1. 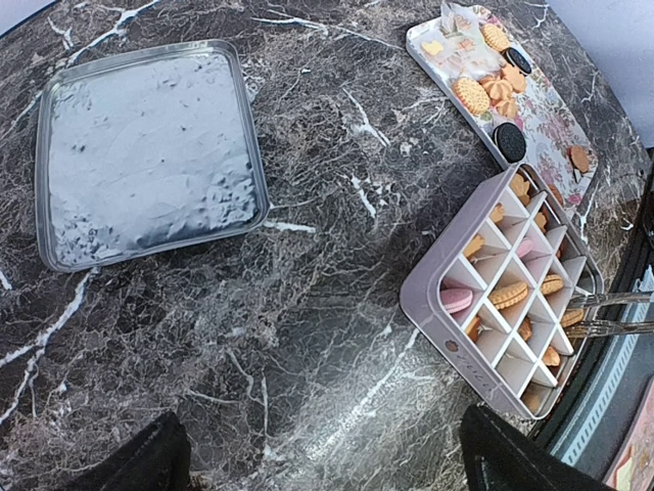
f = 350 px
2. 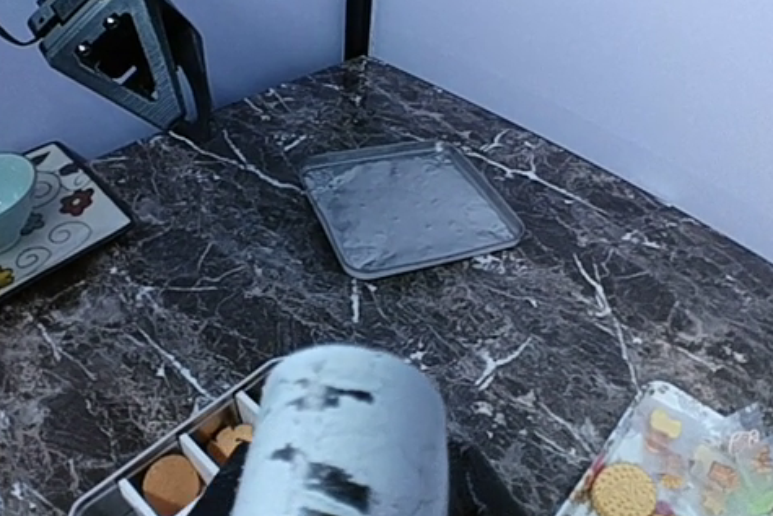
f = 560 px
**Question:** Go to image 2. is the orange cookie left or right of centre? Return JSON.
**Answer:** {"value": "right"}

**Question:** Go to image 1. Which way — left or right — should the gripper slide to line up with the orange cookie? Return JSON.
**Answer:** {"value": "right"}

